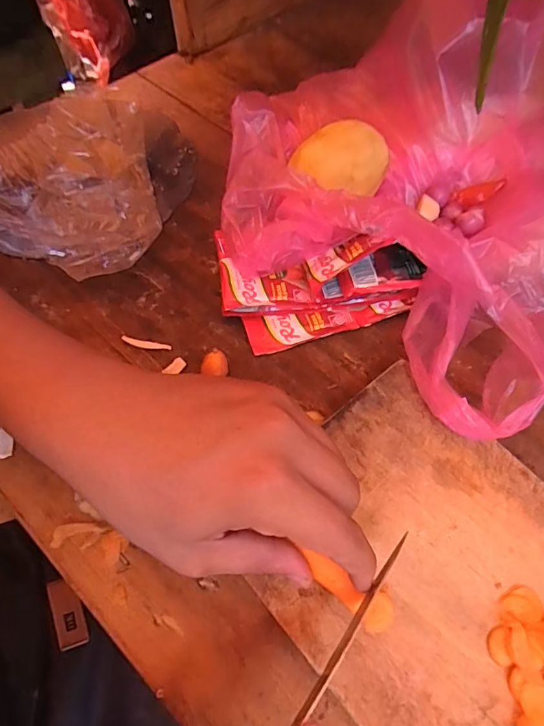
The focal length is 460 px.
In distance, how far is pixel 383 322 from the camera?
340 mm

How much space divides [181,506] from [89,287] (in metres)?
0.232

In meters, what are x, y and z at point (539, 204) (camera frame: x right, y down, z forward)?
(0.182, -0.107, 0.313)

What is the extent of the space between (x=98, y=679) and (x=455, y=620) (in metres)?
0.294

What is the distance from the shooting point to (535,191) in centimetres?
32.7

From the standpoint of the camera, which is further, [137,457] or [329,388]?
[329,388]

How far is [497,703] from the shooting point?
8.03 inches

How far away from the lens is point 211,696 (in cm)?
21.8

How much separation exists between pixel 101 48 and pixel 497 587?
1.970 m

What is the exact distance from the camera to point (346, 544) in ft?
0.601

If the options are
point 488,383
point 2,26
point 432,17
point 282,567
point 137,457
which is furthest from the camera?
point 2,26

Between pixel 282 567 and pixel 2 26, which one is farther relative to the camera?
pixel 2 26

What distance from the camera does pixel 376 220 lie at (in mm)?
303

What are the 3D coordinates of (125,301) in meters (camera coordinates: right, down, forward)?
(-0.106, -0.044, 0.351)

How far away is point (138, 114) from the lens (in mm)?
408

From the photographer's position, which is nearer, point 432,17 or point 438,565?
point 438,565

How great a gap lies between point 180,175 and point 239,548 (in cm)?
30.9

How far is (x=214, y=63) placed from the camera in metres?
0.525

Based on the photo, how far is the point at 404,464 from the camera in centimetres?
26.7

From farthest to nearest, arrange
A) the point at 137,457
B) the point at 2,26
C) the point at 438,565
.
the point at 2,26
the point at 438,565
the point at 137,457

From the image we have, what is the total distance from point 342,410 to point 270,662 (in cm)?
14.4

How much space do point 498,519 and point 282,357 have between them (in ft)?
0.562

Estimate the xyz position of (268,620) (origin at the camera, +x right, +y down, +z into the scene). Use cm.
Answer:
(-0.2, 13.7, 23.7)
